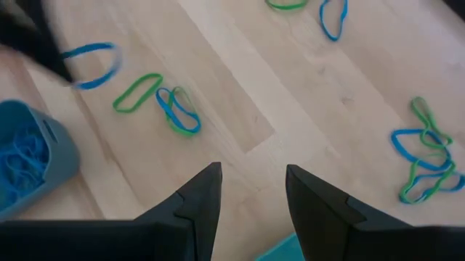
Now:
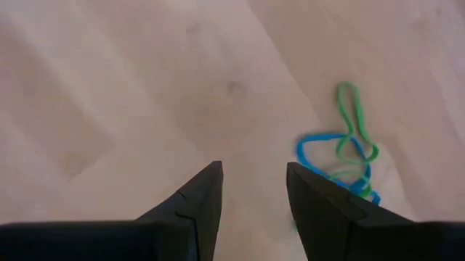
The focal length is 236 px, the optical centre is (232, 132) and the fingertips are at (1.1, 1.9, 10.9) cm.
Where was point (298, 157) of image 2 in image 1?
[394, 144]
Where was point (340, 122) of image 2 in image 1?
[418, 122]
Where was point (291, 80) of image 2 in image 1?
[380, 97]
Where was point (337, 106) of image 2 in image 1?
[413, 112]
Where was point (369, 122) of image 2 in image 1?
[439, 121]
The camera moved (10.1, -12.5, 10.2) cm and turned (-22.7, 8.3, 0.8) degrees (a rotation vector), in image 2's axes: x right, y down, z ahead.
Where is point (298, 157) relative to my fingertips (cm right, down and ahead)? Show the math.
In image 1: (394, 144)
Lens distortion: small
Without the rotation = (394, 144) rotated by (22.7, -8.3, -0.8) degrees = (355, 48)
Disparity in y = 48 - 157 = -109 px
Pixels from centre = 48 - 132 = -84 px
Depth = (focal length * move down - pixels from centre * move ahead) / disparity = (236 * (-12.5) - (-84) * 10.2) / (-109) = (-2950 - (-856.8)) / (-109) = -2093.2 / (-109) = 19.2 cm
Right of the camera = (x - centre x) * depth / focal length = (298 - 232) * 19.2 / 236 = 5.4 cm
Down from the camera = (y - centre y) * depth / focal length = (157 - 132) * 19.2 / 236 = 2.0 cm
From the fingertips = (right, down, depth) - fingertips = (5.4, 2.0, 19.2) - (1.1, 1.9, 10.9) = (4.3, 0.1, 8.3) cm
Would the fingertips close on that exact spot? no
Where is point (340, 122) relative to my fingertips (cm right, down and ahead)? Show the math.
In image 1: (418, 122)
Lens distortion: small
Without the rotation = (418, 122) rotated by (22.7, -8.3, -0.8) degrees = (382, 25)
Disparity in y = 25 - 122 = -97 px
Pixels from centre = 25 - 132 = -107 px
Depth = (focal length * move down - pixels from centre * move ahead) / disparity = (236 * (-12.5) - (-107) * 10.2) / (-97) = (-2950 - (-1091.4)) / (-97) = -1858.6 / (-97) = 19.2 cm
Right of the camera = (x - centre x) * depth / focal length = (340 - 232) * 19.2 / 236 = 8.8 cm
Down from the camera = (y - centre y) * depth / focal length = (122 - 132) * 19.2 / 236 = -0.8 cm
From the fingertips = (right, down, depth) - fingertips = (8.8, -0.8, 19.2) - (1.1, 1.9, 10.9) = (7.7, -2.7, 8.3) cm
Would the fingertips close on that exact spot? no
